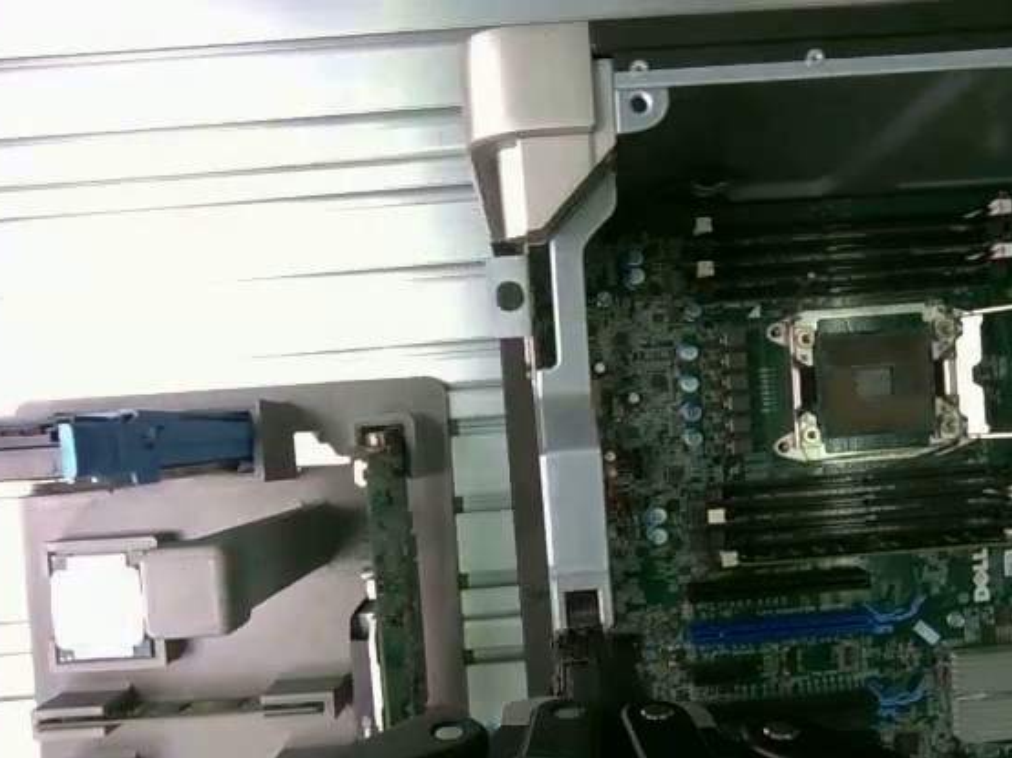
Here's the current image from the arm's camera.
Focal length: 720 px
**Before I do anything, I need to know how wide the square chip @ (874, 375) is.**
Roughly 59 millimeters

